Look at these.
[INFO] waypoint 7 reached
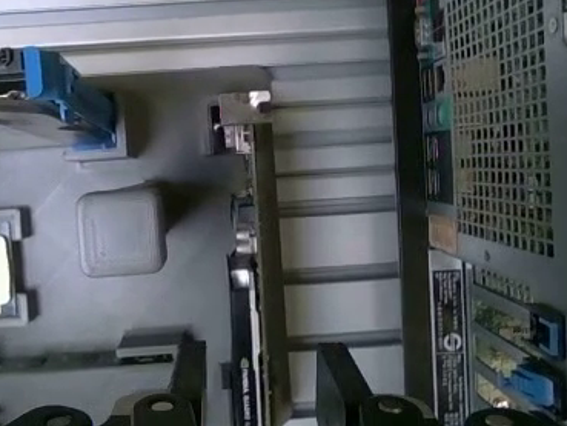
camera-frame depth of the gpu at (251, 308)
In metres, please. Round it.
0.28 meters
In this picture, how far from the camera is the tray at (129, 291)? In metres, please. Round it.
0.34 meters
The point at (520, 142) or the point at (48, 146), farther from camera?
The point at (48, 146)
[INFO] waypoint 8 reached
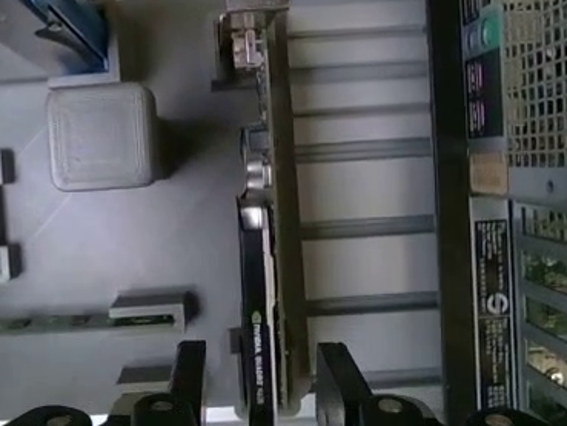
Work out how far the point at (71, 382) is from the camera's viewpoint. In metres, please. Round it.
0.30 meters
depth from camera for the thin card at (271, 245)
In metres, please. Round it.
0.23 meters
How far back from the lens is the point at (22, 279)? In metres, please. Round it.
0.29 meters
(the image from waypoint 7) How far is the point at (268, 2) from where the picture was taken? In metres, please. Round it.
0.34 meters
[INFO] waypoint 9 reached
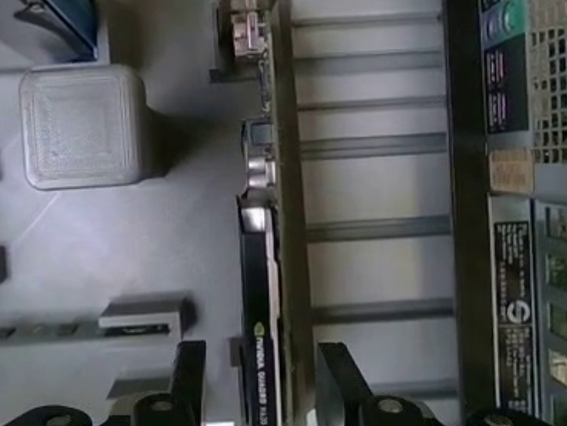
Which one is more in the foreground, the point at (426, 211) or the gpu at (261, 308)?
The gpu at (261, 308)
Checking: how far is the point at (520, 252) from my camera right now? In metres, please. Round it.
0.28 meters
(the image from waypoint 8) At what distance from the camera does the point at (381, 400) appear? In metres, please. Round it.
0.12 meters
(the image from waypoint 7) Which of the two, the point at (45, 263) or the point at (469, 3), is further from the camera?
The point at (45, 263)
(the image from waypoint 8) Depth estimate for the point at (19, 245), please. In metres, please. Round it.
0.29 meters
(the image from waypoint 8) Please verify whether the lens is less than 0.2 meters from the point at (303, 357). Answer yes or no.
No
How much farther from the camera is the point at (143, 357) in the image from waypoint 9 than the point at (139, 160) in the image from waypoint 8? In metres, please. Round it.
0.12 meters
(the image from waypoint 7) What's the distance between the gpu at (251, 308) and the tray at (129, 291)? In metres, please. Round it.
0.10 meters
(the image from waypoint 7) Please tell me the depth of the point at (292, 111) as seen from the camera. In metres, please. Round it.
0.35 meters
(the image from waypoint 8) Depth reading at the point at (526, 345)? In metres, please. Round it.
0.30 meters
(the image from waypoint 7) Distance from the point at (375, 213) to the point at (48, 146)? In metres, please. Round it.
0.19 meters
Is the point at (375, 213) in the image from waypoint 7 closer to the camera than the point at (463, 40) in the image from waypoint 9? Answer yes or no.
No
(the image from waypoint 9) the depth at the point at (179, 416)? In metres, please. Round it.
0.11 meters
